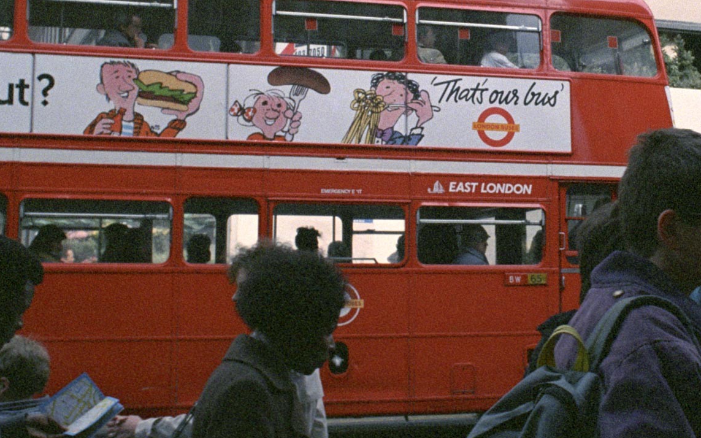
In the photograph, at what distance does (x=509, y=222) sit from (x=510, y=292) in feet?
2.24

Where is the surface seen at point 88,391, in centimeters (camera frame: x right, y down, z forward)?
(-81, 53, 371)

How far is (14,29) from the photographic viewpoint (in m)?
10.4

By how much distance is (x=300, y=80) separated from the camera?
35.9ft

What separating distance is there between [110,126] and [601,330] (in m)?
8.77

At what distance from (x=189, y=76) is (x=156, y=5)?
2.40 feet

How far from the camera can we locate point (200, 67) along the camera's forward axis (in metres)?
10.8

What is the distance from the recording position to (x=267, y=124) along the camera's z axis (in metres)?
10.9

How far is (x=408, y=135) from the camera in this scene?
36.6 feet

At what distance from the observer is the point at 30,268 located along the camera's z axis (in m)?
3.48

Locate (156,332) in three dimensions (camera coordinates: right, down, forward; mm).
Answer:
(-1755, 1018, 10717)

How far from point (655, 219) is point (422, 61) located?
884 centimetres

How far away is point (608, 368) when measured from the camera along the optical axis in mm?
2210

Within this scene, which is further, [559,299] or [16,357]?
[559,299]

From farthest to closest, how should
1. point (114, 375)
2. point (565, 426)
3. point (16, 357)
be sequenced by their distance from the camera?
point (114, 375)
point (16, 357)
point (565, 426)

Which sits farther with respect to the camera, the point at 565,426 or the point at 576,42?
the point at 576,42

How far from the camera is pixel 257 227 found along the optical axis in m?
10.9

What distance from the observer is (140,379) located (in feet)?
35.1

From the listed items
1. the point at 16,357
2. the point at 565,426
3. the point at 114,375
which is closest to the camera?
the point at 565,426

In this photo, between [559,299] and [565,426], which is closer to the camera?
[565,426]

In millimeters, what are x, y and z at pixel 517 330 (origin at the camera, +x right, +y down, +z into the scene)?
(1649, 1101, 11352)

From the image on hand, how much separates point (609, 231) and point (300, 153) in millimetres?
7200

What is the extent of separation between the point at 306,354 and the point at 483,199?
8.23 m
